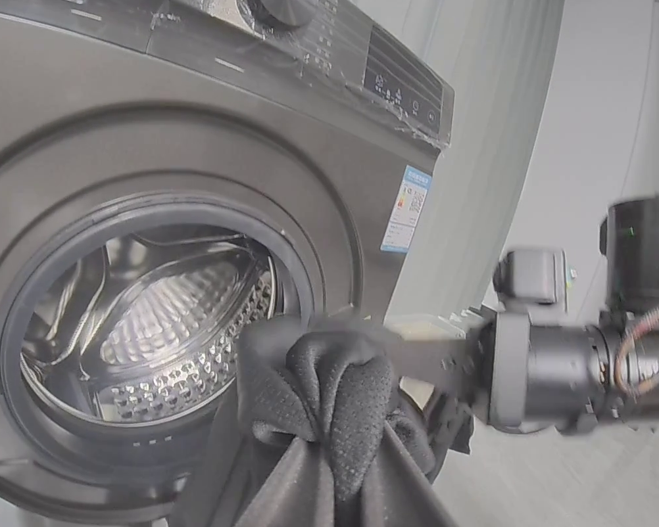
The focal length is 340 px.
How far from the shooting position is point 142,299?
55.8 cm

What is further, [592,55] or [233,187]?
[592,55]

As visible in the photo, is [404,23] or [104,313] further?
[404,23]

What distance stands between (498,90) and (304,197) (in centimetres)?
178.7

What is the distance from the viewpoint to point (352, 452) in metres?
0.07

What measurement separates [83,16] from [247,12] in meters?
0.12

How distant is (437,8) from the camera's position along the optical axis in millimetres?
1066

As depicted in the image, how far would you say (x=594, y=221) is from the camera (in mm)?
1964

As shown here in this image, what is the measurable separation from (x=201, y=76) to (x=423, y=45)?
1200 millimetres

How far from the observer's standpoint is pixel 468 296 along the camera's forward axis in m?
2.34

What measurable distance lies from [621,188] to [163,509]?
2.81m

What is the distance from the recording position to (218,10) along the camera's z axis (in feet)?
0.65

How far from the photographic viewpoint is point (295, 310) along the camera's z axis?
39.5 cm

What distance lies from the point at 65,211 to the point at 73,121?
0.06 meters

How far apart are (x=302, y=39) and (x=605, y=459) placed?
1.72 meters

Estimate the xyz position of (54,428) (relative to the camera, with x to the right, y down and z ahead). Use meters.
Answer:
(-0.277, 0.172, 0.272)

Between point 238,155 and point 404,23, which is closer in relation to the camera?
point 238,155

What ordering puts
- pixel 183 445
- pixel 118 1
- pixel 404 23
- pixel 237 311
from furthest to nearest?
pixel 404 23 → pixel 237 311 → pixel 183 445 → pixel 118 1

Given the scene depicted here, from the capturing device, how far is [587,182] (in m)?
1.99

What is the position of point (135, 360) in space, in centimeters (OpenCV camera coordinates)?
(-36.2, 18.5, 58.1)

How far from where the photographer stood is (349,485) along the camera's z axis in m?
0.07

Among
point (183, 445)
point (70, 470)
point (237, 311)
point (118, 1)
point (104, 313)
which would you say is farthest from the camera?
point (237, 311)

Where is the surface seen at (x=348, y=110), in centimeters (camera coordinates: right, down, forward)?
(1.9, -15.1, 31.5)
